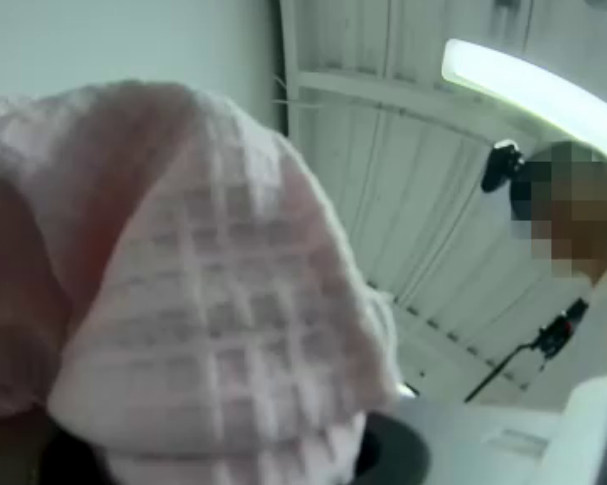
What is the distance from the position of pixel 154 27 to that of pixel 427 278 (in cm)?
296.1

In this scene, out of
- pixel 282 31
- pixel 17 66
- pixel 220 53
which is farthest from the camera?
pixel 282 31

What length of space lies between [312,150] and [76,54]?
199.9 centimetres

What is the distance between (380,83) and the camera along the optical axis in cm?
149.5

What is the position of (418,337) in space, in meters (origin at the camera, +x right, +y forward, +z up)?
(1.371, 2.915, -1.060)

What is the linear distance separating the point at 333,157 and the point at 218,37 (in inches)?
54.35

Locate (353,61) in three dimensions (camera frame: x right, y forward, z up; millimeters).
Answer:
(420, 1672, 1261)

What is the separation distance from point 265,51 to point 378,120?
3.234 ft

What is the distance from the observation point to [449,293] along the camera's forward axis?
8.267 feet

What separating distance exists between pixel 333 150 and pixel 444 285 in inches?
65.05

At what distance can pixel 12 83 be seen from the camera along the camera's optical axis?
20.85 inches

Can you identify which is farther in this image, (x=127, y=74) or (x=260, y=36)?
(x=260, y=36)

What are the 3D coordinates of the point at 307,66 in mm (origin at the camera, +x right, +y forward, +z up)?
(103, 1762, 1310)

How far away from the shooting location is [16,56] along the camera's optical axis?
491 millimetres

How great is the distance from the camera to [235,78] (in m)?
1.60

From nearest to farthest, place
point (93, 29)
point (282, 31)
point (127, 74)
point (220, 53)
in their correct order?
1. point (93, 29)
2. point (127, 74)
3. point (220, 53)
4. point (282, 31)

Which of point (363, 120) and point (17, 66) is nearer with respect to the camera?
point (17, 66)

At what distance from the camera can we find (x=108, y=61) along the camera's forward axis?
880 millimetres

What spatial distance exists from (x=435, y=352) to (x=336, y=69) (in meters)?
3.00

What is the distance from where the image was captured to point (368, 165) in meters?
2.21

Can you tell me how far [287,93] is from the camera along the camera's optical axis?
1.92 metres

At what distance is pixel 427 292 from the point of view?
269.5 cm
